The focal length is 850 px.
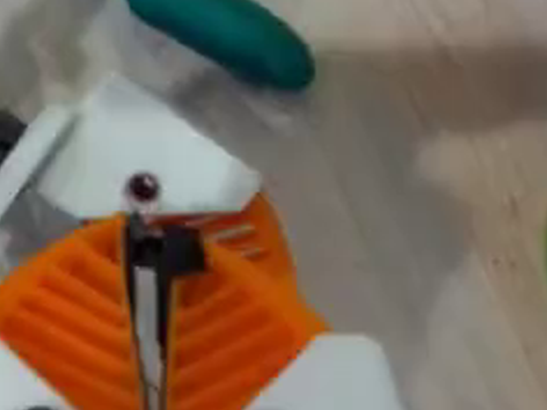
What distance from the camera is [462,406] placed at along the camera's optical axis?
422 millimetres

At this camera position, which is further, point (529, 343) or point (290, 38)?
point (529, 343)

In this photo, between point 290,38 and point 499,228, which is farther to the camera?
point 499,228

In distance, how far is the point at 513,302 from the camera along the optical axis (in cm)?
41.3

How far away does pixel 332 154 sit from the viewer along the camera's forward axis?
40.4 cm

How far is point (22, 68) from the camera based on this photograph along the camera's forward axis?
0.401m

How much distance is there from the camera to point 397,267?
412 mm

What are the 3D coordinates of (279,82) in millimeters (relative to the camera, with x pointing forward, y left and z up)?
(375, -2, 54)

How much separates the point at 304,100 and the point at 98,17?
10.5 cm

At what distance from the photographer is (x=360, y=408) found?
143 millimetres

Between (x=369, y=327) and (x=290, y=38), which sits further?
(x=369, y=327)

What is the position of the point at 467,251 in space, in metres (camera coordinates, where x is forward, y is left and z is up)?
(0.409, -0.087, -0.021)

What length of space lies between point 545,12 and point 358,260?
13.6 centimetres

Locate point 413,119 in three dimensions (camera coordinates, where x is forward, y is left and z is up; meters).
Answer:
(0.400, -0.062, 0.039)

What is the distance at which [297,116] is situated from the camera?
1.317 feet

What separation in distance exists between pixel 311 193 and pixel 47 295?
0.249 metres

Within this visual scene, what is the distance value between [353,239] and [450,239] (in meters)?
0.044

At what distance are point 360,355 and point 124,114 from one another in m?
0.103

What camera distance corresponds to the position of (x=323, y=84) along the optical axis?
39.8 cm

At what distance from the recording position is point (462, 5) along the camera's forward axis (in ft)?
1.285

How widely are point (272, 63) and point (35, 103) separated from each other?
4.73 inches
